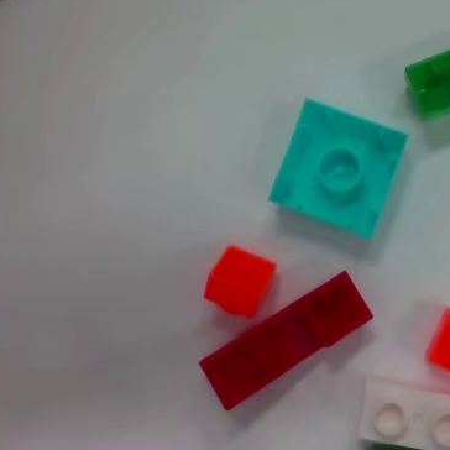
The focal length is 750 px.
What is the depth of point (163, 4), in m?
0.233
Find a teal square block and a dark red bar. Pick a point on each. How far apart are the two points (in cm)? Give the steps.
Teal square block: at (338, 167), depth ~ 22.0 cm
Dark red bar: at (286, 340), depth ~ 21.3 cm
Difference in the image plane ~ 5.1 cm
Depth difference = 22.0 - 21.3 = 0.7 cm
Straight-line distance = sqrt(difference in the image plane**2 + depth difference**2) = sqrt(5.1**2 + 0.7**2) = 5.1 cm
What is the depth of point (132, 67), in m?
0.232
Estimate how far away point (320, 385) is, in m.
0.219
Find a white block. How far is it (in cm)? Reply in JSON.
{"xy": [420, 419], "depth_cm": 20.9}
